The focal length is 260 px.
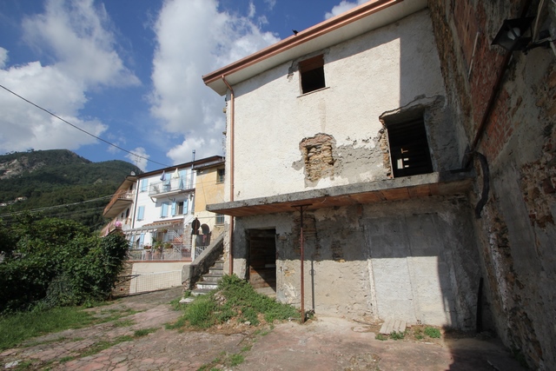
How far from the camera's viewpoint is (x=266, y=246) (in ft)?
28.7

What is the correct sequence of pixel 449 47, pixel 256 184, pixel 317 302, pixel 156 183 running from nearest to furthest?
pixel 449 47 → pixel 317 302 → pixel 256 184 → pixel 156 183

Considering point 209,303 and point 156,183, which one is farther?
point 156,183

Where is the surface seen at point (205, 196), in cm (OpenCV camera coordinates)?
(-654, 102, 2336)

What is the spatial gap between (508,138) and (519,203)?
74 cm

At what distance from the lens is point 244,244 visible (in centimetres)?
792

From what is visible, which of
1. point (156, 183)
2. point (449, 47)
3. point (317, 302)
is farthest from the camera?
point (156, 183)

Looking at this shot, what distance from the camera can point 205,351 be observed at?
4723mm

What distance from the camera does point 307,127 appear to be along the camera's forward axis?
762 cm

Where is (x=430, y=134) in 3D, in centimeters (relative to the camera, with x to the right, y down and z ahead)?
(351, -118, 595)

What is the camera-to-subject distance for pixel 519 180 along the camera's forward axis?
9.05ft

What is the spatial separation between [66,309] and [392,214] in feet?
32.9

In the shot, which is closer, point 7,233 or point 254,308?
point 254,308

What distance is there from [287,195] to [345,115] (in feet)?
9.62

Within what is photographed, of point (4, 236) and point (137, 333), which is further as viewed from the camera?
point (4, 236)

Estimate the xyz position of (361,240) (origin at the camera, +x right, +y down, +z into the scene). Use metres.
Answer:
(1.98, 1.29, 6.12)

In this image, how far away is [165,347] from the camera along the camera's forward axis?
498 centimetres

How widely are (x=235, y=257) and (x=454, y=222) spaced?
5.79 metres

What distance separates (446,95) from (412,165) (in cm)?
654

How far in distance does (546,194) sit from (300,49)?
23.9ft

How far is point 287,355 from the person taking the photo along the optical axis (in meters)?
4.34

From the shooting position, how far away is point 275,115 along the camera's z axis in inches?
328

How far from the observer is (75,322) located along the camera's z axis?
22.4 ft
